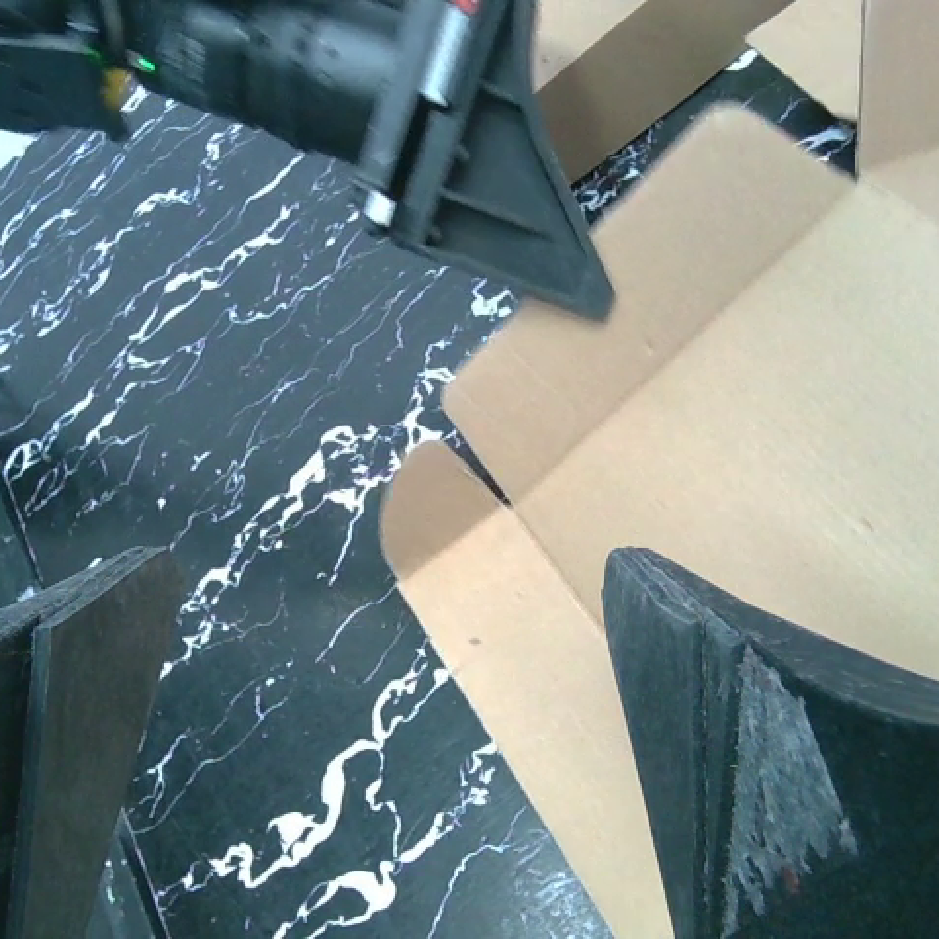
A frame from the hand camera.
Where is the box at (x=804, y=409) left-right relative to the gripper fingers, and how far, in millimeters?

154mm right, approximately.

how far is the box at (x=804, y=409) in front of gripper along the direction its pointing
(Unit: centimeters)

Approximately 12.0cm.

